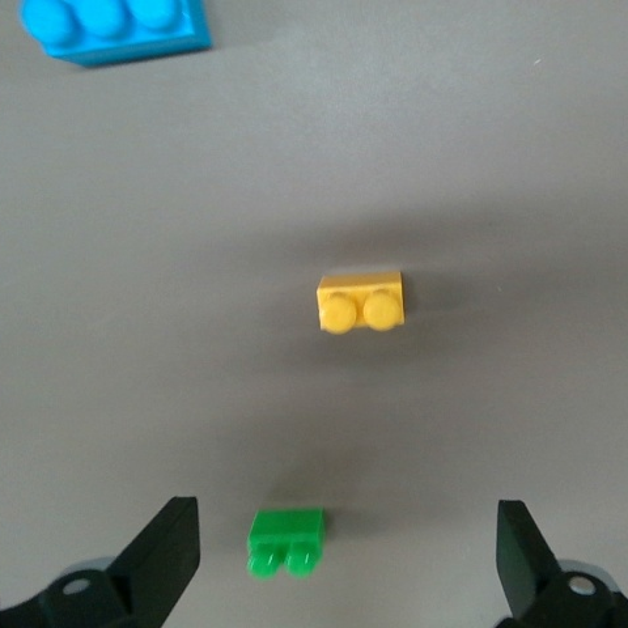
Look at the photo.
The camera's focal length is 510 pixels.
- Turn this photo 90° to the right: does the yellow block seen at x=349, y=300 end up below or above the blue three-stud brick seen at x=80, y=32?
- below
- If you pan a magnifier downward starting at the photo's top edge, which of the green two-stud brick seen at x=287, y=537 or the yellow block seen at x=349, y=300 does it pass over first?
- the yellow block
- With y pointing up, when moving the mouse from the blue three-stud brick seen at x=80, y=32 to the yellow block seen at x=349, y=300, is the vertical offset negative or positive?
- negative
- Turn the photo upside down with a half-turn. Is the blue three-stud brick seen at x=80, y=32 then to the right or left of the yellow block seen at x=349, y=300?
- right
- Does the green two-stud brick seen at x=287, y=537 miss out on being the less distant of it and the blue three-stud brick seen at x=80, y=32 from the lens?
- yes
